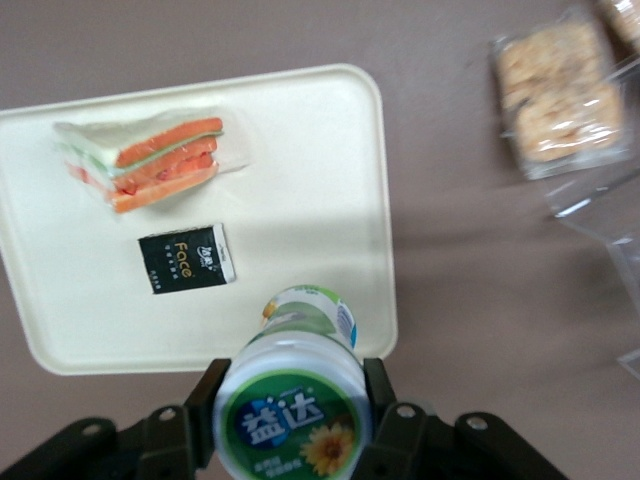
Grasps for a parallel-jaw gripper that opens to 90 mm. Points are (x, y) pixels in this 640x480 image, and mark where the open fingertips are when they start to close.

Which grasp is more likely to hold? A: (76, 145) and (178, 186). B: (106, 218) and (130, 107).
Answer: B

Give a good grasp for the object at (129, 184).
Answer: [[94, 114], [141, 227]]

